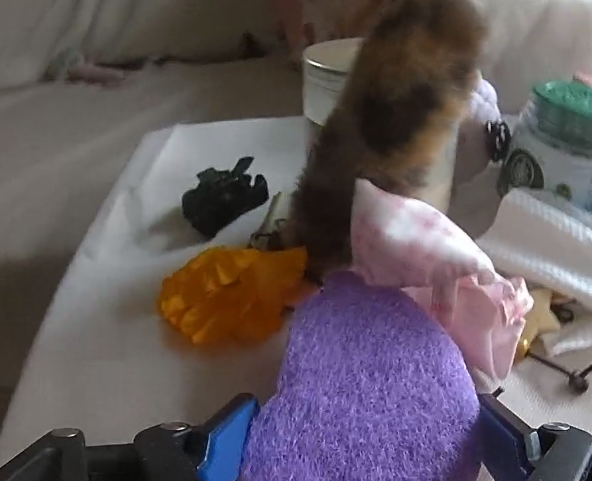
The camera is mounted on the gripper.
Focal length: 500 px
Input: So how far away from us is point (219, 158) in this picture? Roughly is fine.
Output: about 36 centimeters
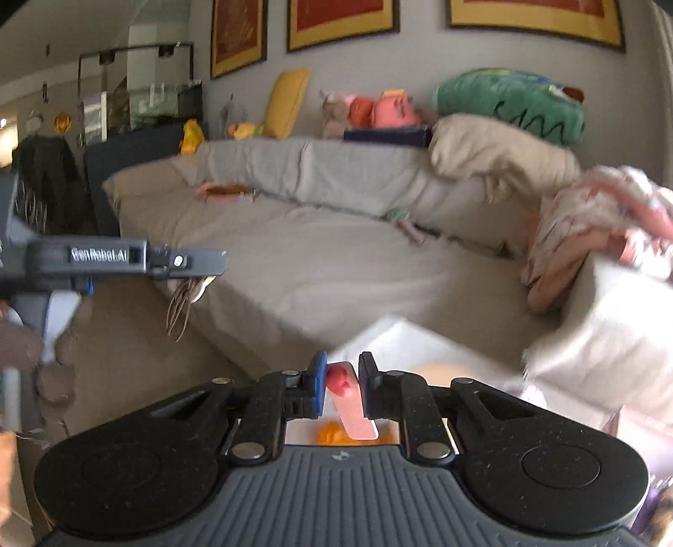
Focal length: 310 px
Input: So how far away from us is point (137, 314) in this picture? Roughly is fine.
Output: about 139 centimeters
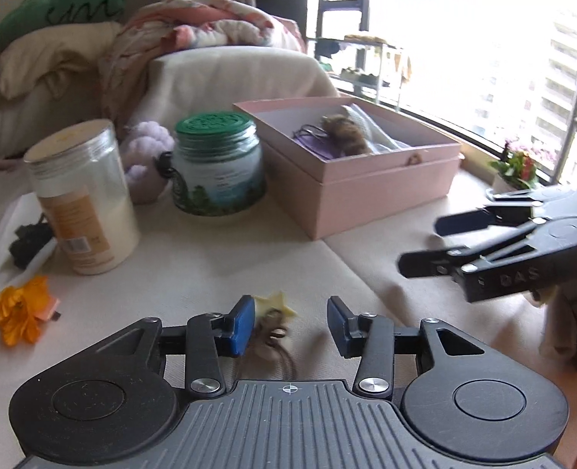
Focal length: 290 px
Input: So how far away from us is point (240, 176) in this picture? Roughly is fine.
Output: about 21 centimeters
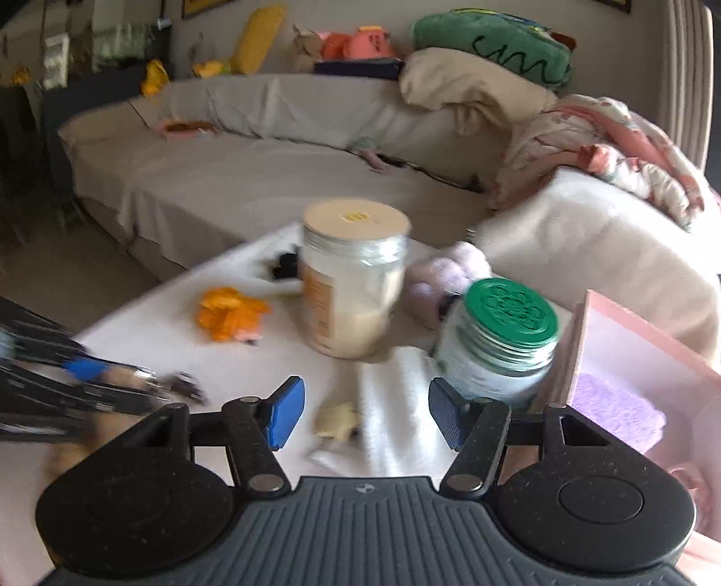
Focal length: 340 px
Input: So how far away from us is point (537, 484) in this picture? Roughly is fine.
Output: about 5 centimeters
